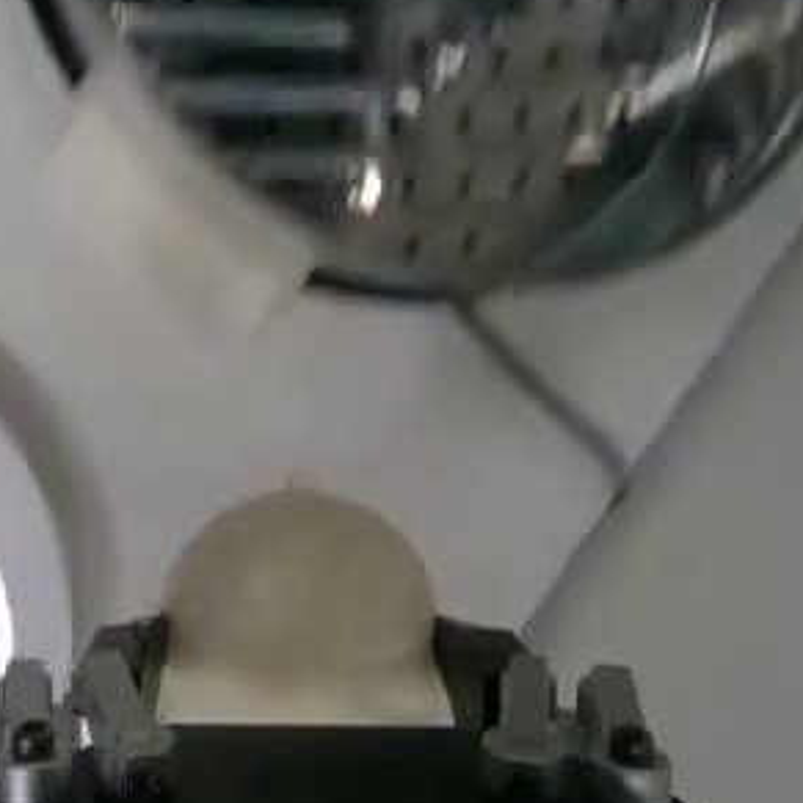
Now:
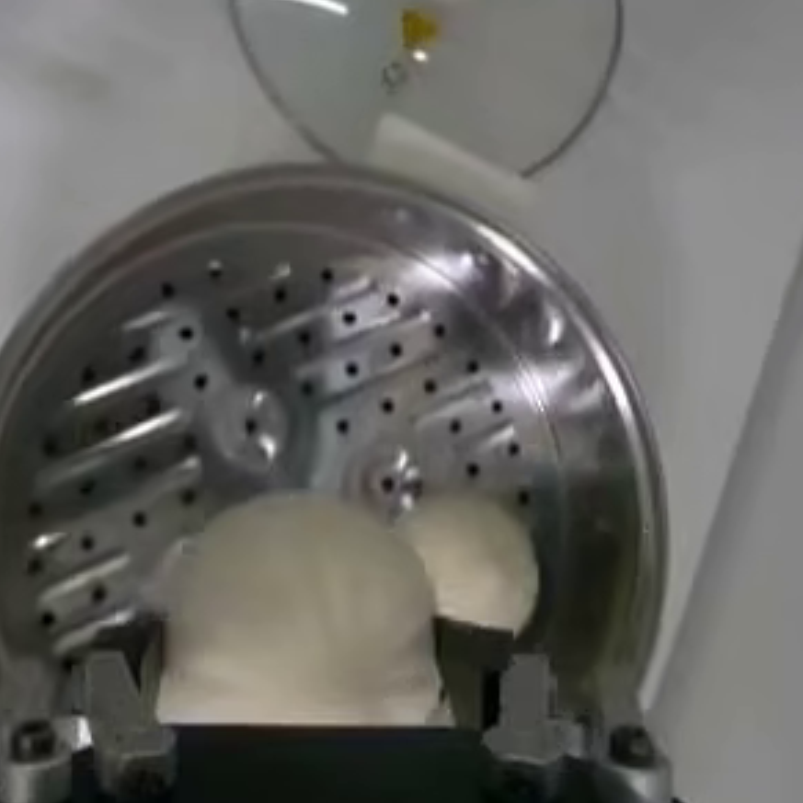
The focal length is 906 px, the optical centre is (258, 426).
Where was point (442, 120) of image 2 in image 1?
out of view
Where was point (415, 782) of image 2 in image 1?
on the gripper
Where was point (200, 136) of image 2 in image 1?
out of view
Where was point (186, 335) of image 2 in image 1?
out of view
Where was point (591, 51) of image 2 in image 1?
out of view
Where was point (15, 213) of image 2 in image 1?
out of view
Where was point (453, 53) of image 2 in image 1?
out of view
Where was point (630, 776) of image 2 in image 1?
on the gripper
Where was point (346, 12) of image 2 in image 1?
out of view
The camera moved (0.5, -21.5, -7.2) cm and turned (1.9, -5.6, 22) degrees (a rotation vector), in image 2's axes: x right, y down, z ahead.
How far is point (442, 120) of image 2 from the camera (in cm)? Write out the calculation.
Match in image 1: out of view, so can't triangulate
Depth by eye ≈ 60.3 cm
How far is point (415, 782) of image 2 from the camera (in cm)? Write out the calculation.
Match in image 1: it moves with the camera, so can't triangulate
Depth by eye ≈ 15.4 cm
